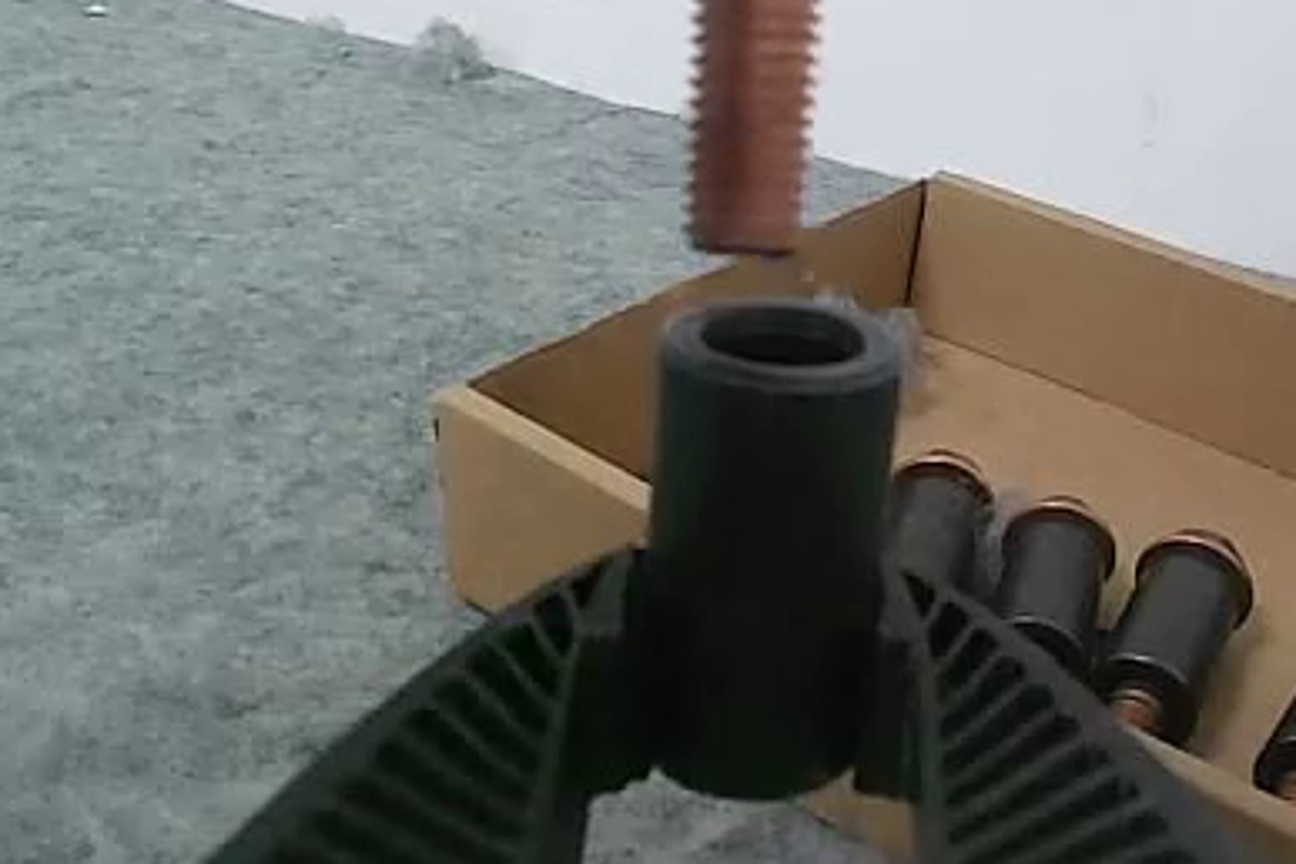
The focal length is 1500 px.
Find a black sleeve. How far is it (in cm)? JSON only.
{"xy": [781, 520], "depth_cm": 11.0}
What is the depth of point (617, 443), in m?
0.293
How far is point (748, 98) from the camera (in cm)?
10.7
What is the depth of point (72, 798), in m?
0.220
